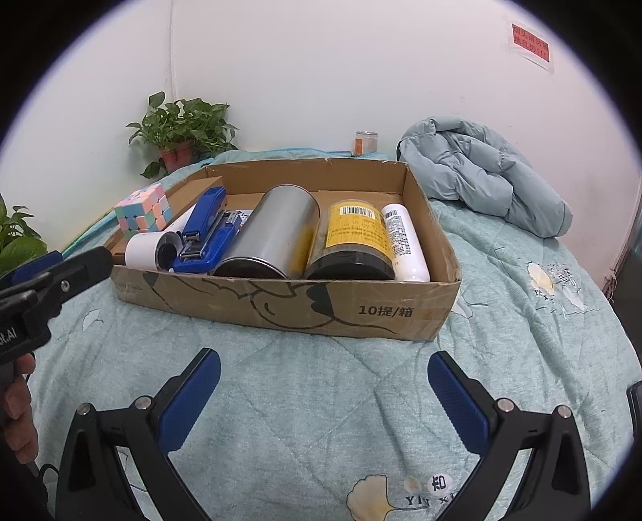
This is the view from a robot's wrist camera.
i need the depth for the white bottle located at (x=403, y=241)
26.2 centimeters

i need the depth for the pastel cube located at (x=141, y=209)
25.1 centimeters

i need the depth for the teal quilt located at (x=321, y=381)
19.4 centimeters

i need the depth for the yellow-labelled jar located at (x=355, y=241)
19.8 centimeters

i need the depth for the potted plant located at (x=183, y=132)
69.3 centimeters

i need the depth for the blue stapler located at (x=211, y=235)
25.0 centimeters

